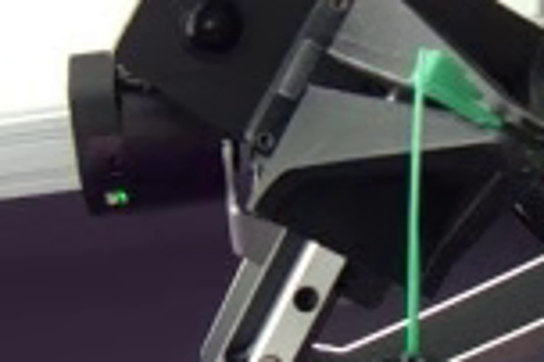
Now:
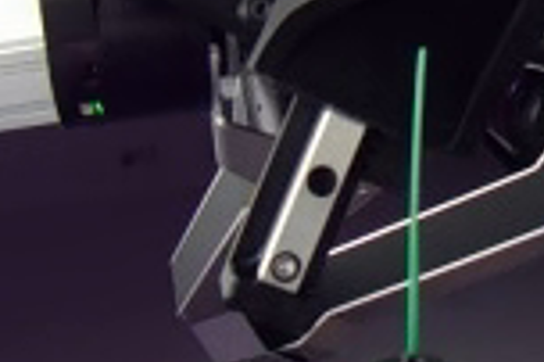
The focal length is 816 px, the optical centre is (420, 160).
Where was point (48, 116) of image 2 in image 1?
[74, 185]
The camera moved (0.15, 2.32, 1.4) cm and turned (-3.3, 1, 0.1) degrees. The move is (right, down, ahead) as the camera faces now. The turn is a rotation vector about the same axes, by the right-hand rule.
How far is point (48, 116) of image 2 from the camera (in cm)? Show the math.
Same point in image 1: (74, 185)
Lens distortion: too large to triangulate
Depth by eye ≈ 71.8 cm
